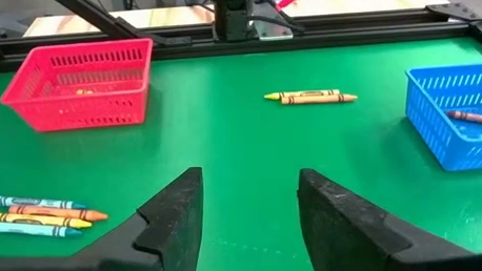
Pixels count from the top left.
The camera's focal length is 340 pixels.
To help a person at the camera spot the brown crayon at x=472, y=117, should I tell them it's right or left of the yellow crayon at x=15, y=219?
right
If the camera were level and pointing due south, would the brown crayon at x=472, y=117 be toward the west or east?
west
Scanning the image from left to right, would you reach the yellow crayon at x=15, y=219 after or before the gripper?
before
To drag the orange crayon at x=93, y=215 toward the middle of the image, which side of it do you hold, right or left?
right
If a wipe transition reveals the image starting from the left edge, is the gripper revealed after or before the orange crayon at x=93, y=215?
after
